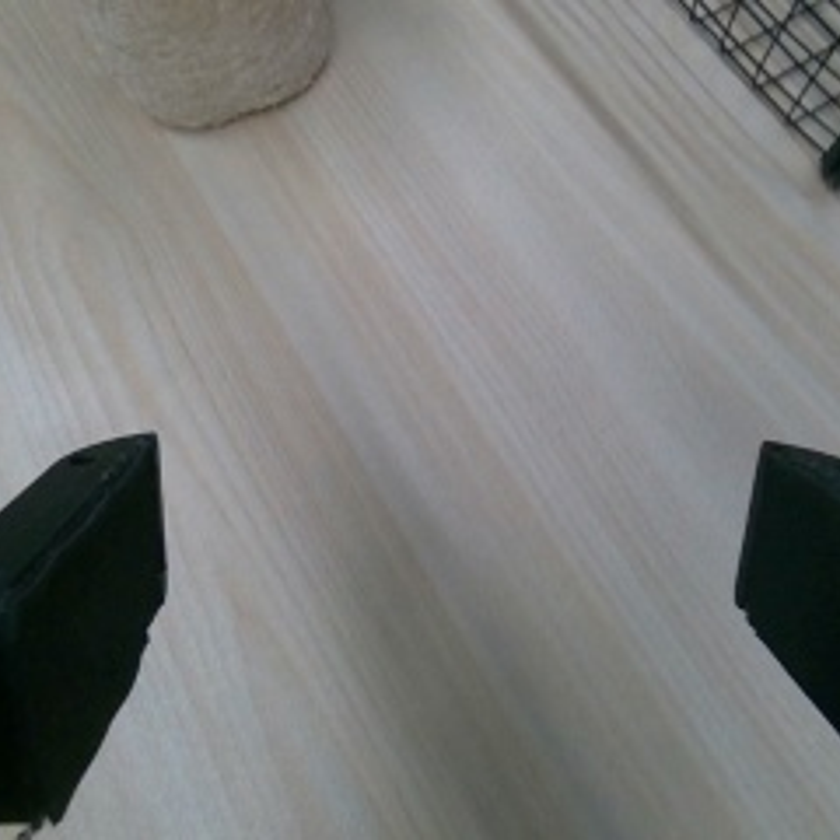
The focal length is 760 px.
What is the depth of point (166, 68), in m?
0.188
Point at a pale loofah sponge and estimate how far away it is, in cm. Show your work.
Location: (215, 61)
Opposite edges: (117, 64), (323, 64)
Span in pixels = 323 - 117 = 206 px
Actual span: about 5.3 cm
Distance = focal length * actual span / span in pixels = 760 * 5.3 / 206 = 19.6 cm
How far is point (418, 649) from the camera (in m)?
0.163
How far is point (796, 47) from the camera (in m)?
0.198
